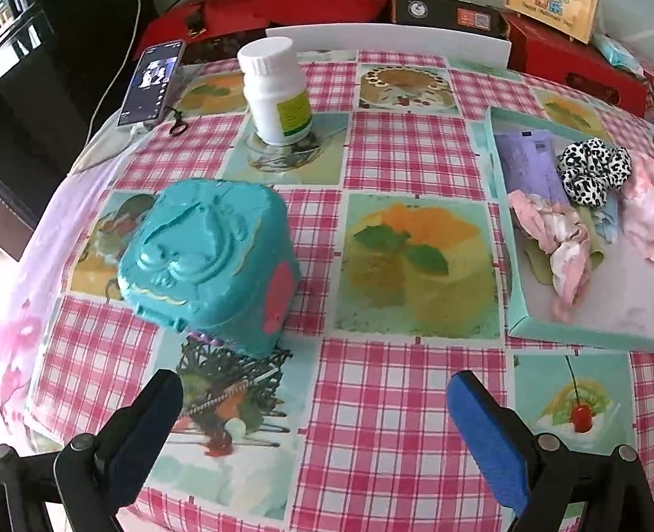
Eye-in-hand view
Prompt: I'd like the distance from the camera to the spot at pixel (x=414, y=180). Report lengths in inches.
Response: 10.5in

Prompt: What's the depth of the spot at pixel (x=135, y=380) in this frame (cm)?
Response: 19.6cm

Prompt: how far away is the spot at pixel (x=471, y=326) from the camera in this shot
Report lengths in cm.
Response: 19.7cm

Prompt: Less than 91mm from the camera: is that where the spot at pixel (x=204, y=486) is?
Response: no

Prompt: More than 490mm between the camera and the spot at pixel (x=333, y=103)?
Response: no

